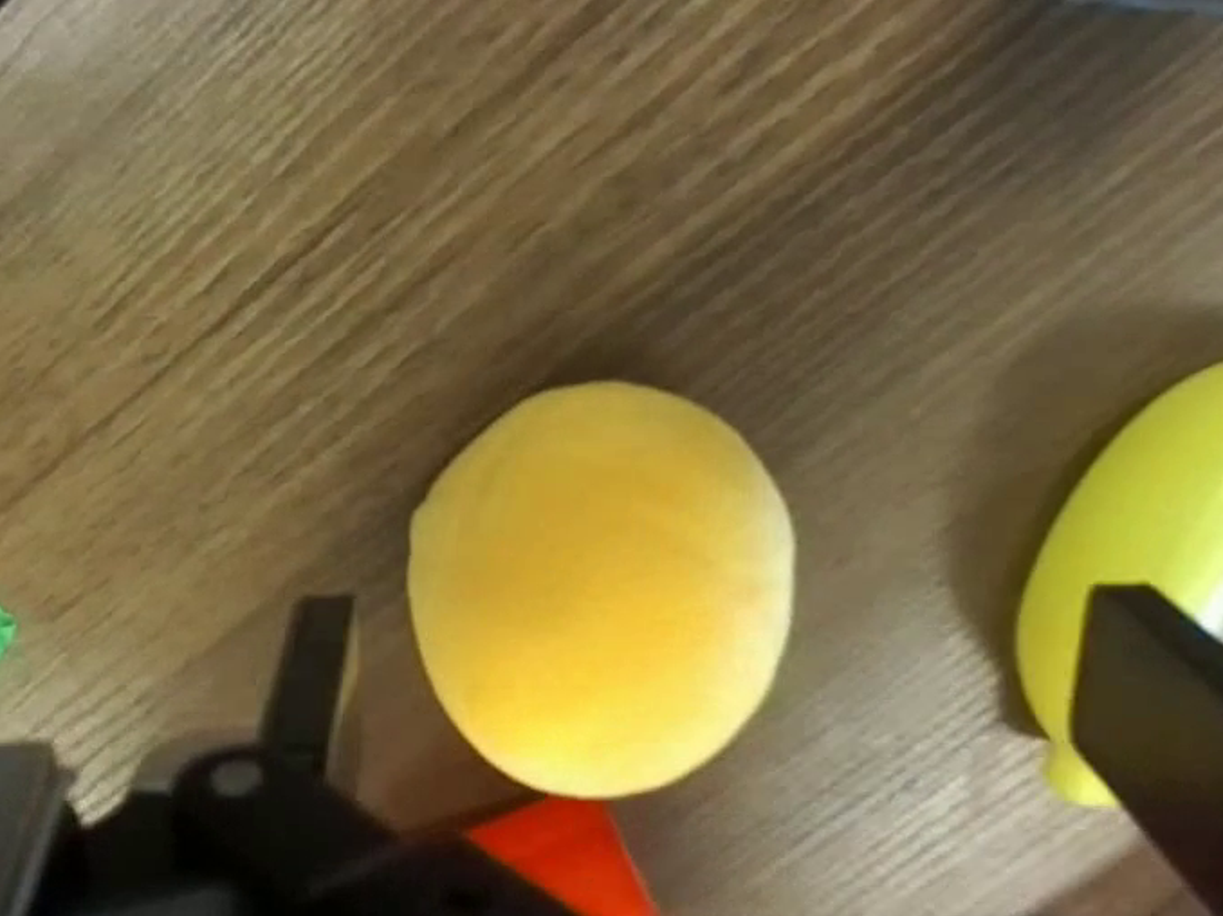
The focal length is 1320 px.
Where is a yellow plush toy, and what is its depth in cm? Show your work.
Position in the image: (603, 522)
Edge pixels: (410, 590), (790, 590)
Span in pixels = 790 - 410 = 380 px
Real span ≈ 6.3 cm
Depth = focal length × real span / span in pixels = 1320 × 6.3 / 380 = 21.9 cm
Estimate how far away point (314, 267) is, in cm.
23.3
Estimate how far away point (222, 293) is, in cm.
23.3
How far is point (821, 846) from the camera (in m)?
0.29
